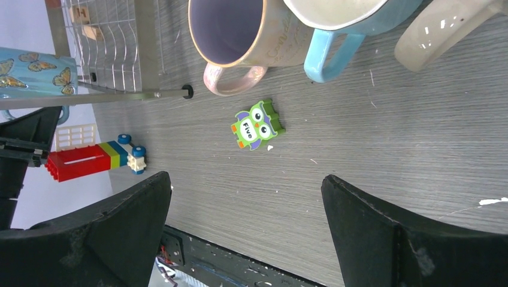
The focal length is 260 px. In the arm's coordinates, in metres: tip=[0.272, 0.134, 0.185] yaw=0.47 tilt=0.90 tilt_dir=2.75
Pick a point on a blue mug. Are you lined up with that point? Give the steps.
Blue mug: at (359, 19)
Going straight down, the gripper lands at: (350, 133)
Offset right in the picture ≈ 0.038 m
Offset up in the picture ≈ 0.090 m
Picture right, in the arm's axes = (cos(yaw), sin(yaw)) = (cos(0.47), sin(0.47)) = (0.892, 0.453)
Picture up, in the arm's axes = (-sin(yaw), cos(yaw)) = (-0.453, 0.892)
Move = offset right × picture right + offset up × picture up = 0.038 × (0.892, 0.453) + 0.090 × (-0.453, 0.892) = (-0.007, 0.097) m
Goal = tip + move = (0.272, 0.134) + (-0.007, 0.097) = (0.265, 0.231) m
Distance to move = √((-0.007)² + 0.097²) = 0.097 m
Lined up (within 0.02 m)? 0.097 ≥ 0.02, so no
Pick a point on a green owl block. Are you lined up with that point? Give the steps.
Green owl block: at (256, 128)
Going straight down, the gripper lands at: (350, 133)
Offset right in the picture ≈ -0.114 m
Offset up in the picture ≈ -0.004 m
Picture right, in the arm's axes = (cos(yaw), sin(yaw)) = (cos(0.47), sin(0.47)) = (0.892, 0.453)
Picture up, in the arm's axes = (-sin(yaw), cos(yaw)) = (-0.453, 0.892)
Move = offset right × picture right + offset up × picture up = -0.114 × (0.892, 0.453) + (-0.004) × (-0.453, 0.892) = (-0.100, -0.055) m
Goal = tip + move = (0.272, 0.134) + (-0.100, -0.055) = (0.172, 0.079) m
Distance to move = √((-0.100)² + (-0.055)²) = 0.114 m
Lined up (within 0.02 m)? 0.114 ≥ 0.02, so no
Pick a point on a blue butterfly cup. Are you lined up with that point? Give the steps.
Blue butterfly cup: at (38, 74)
Going straight down, the gripper lands at: (350, 133)
Offset right in the picture ≈ -0.443 m
Offset up in the picture ≈ 0.069 m
Picture right, in the arm's axes = (cos(yaw), sin(yaw)) = (cos(0.47), sin(0.47)) = (0.892, 0.453)
Picture up, in the arm's axes = (-sin(yaw), cos(yaw)) = (-0.453, 0.892)
Move = offset right × picture right + offset up × picture up = -0.443 × (0.892, 0.453) + 0.069 × (-0.453, 0.892) = (-0.426, -0.139) m
Goal = tip + move = (0.272, 0.134) + (-0.426, -0.139) = (-0.154, -0.005) m
Distance to move = √((-0.426)² + (-0.139)²) = 0.448 m
Lined up (within 0.02 m)? 0.448 ≥ 0.02, so no
